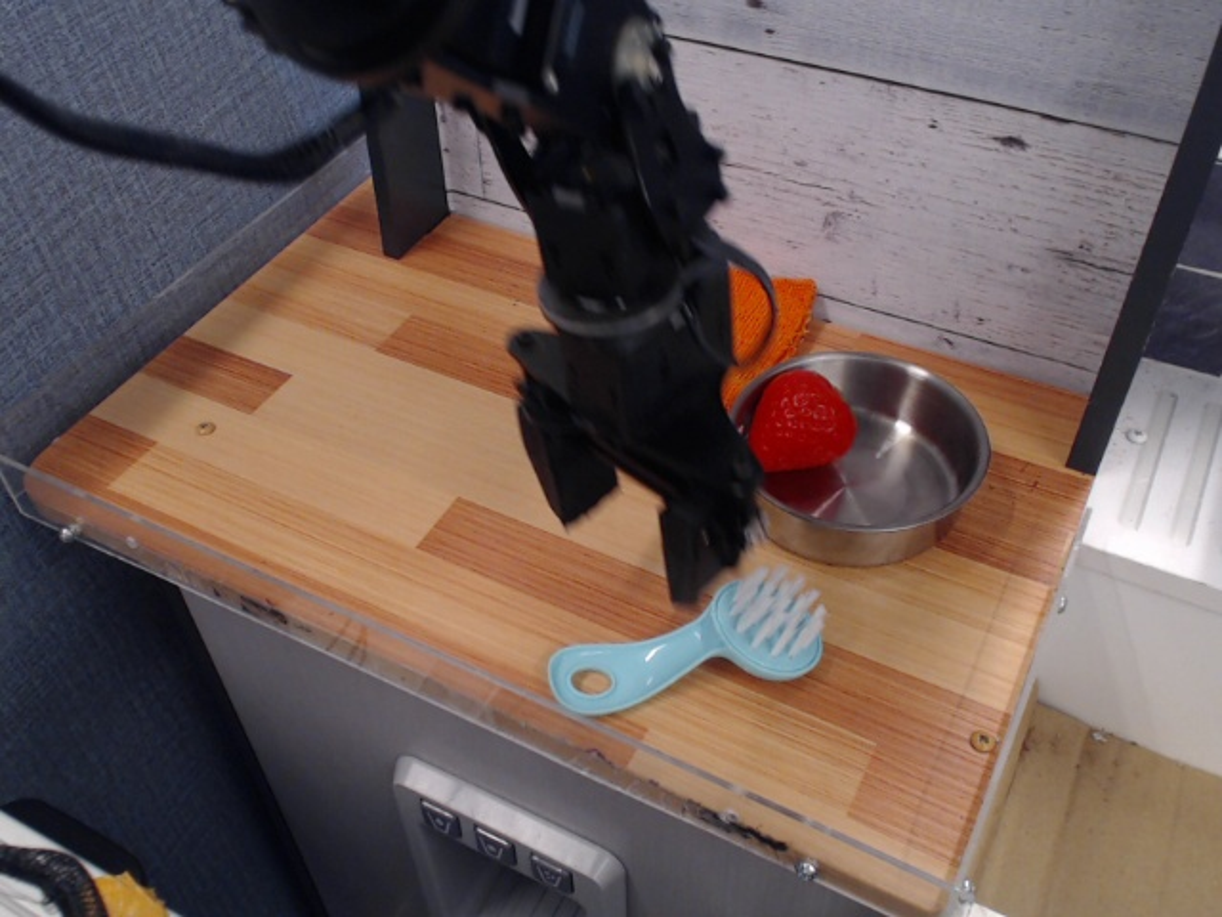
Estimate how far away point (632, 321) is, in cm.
30.3
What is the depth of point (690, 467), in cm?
32.7
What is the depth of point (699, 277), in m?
0.322
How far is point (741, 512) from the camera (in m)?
0.333
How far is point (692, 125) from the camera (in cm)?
28.6
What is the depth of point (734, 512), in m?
0.335
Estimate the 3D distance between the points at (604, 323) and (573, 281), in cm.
1.5
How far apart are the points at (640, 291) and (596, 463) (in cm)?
10.7
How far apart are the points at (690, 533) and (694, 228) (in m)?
0.088
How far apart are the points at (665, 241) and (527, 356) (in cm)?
8.7
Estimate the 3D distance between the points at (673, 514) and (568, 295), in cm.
7.2
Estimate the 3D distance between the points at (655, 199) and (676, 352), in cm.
6.2
